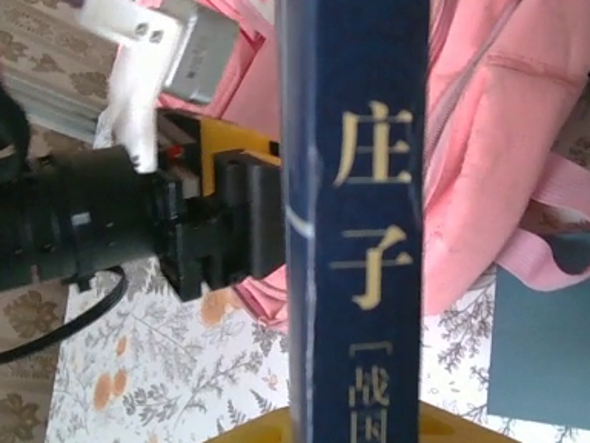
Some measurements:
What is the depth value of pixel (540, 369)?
283 millimeters
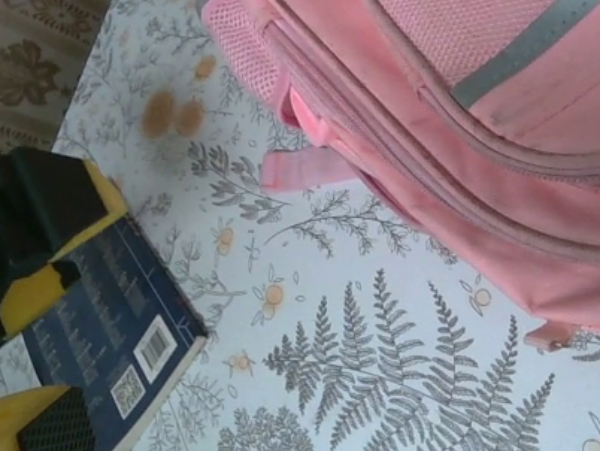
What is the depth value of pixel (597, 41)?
165 millimeters
